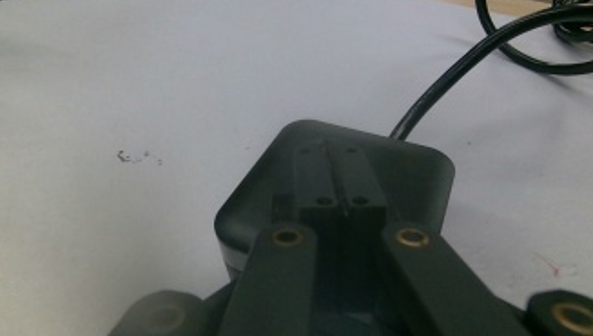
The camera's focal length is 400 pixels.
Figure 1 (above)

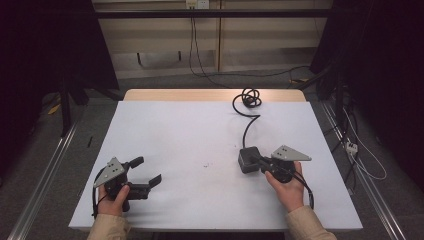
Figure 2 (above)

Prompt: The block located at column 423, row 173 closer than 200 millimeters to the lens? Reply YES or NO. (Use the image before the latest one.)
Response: YES

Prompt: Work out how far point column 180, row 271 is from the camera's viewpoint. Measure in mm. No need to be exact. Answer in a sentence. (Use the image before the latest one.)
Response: The camera depth at point column 180, row 271 is 167 millimeters.

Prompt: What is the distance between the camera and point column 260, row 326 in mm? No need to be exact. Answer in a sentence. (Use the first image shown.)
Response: The picture puts point column 260, row 326 at a depth of 52 millimeters.

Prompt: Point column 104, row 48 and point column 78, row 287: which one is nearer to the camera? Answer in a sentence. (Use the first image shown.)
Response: Depth-wise, of point column 104, row 48 and point column 78, row 287, the nearer is point column 78, row 287.

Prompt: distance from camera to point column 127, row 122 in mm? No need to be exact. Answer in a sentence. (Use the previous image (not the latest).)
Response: Point column 127, row 122 sits 246 millimeters from the camera.

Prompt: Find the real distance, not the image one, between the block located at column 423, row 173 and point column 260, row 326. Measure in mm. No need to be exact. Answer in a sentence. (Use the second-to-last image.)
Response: The distance separating the block located at column 423, row 173 and point column 260, row 326 is roughly 84 millimeters.

